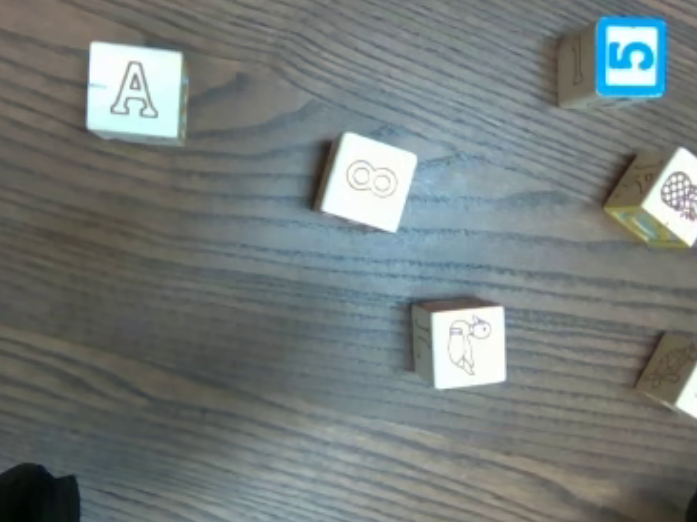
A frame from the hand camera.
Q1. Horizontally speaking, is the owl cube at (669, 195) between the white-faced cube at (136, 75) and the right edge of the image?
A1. yes

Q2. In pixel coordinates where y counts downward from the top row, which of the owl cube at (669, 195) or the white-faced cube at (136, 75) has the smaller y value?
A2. the white-faced cube

